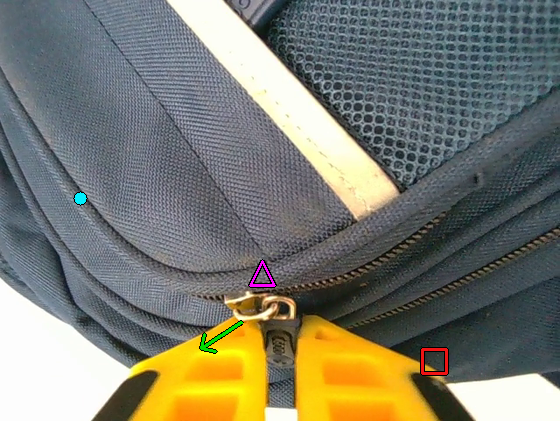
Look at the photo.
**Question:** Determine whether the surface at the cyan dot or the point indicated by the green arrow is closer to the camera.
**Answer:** Should be the point indicated by the green arrow.

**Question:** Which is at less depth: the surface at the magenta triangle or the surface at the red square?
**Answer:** The surface at the magenta triangle is nearer.

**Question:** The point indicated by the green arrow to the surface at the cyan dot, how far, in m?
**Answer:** 0.059 meters

